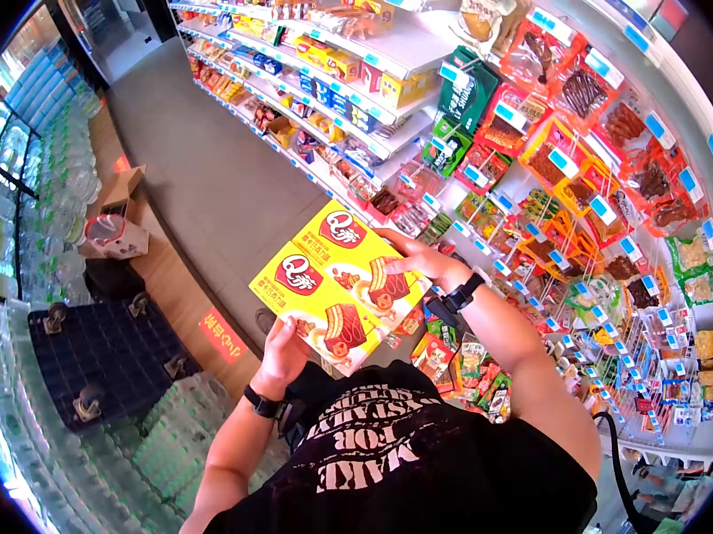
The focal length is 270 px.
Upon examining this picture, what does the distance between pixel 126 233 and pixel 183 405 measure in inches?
42.84

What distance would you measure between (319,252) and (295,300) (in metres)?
0.09

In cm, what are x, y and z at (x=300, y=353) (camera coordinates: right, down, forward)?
(-10.1, 15.5, 46.6)

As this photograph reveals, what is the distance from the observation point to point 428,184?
4.014 ft

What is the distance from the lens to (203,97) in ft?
7.90

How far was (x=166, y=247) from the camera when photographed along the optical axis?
1.49m

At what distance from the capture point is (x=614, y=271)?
63.7 centimetres

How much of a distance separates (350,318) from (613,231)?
0.95 metres

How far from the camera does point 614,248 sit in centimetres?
70.4

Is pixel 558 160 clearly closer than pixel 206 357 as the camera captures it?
Yes

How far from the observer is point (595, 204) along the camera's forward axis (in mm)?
474

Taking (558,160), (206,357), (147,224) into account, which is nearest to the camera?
(558,160)

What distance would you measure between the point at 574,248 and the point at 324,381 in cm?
99.8

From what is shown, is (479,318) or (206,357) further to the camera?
(206,357)

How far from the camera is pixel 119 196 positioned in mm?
1449

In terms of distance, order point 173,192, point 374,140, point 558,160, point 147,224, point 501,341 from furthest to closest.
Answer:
point 173,192 → point 147,224 → point 374,140 → point 558,160 → point 501,341

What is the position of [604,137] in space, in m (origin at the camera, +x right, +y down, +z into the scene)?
(0.684, -0.356, 0.450)

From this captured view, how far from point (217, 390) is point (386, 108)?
4.773 feet

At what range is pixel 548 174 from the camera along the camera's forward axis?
0.72m

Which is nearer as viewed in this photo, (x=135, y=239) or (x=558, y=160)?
(x=558, y=160)

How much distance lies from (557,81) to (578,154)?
23.2cm

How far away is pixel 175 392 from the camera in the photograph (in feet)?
2.93

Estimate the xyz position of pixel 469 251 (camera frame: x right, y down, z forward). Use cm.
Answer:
(61.3, -8.5, 139.5)
